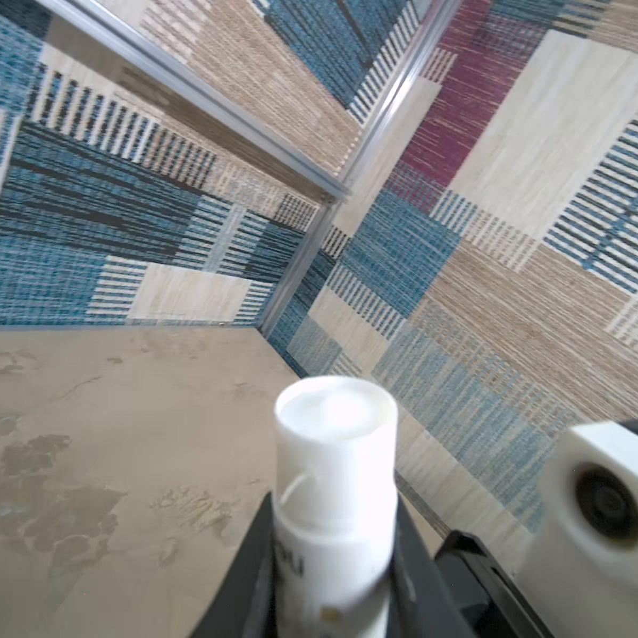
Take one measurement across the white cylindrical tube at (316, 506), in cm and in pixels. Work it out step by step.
Actual size ~ 2.4 cm
Opposite edges: (272, 506), (395, 507)
Size in pixels = sqrt((395 - 272)**2 + (507 - 506)**2) = 123 px
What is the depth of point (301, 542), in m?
0.065
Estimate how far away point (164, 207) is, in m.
0.586
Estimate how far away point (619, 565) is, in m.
0.098
